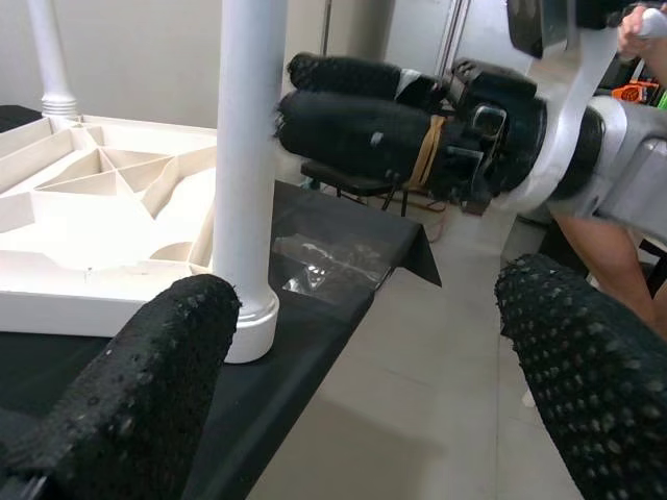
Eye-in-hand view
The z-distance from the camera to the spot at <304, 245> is 49.9 centimeters.
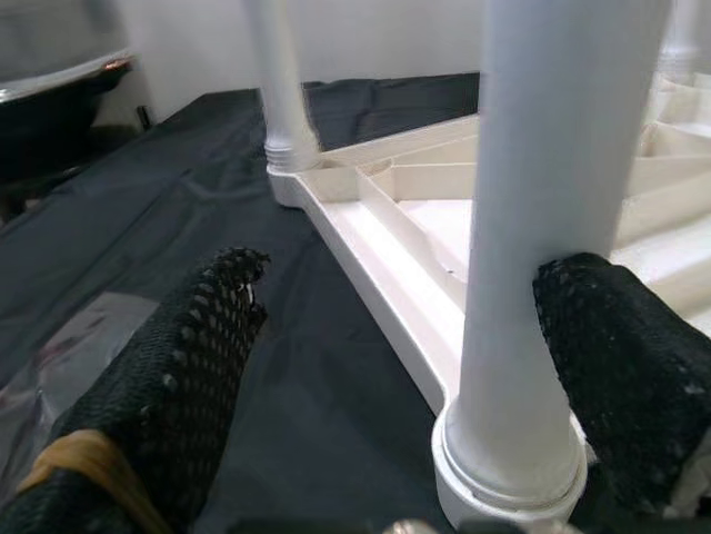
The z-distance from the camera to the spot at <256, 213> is 43.3 centimeters.
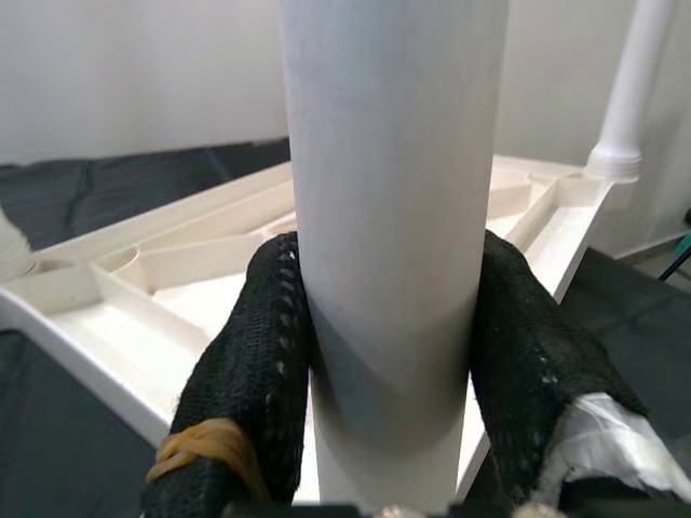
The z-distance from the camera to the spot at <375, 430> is 8.0 centimeters.
